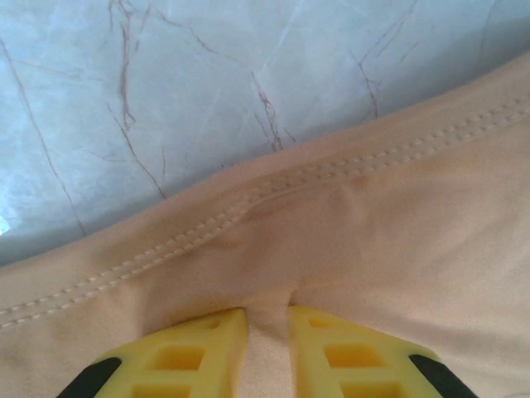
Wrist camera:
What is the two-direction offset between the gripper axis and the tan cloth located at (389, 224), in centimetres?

Right: 3.4cm, up: 2.8cm.

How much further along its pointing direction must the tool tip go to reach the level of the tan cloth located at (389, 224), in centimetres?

0.7cm.

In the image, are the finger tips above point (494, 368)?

Yes.

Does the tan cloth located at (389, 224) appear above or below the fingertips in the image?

Above.

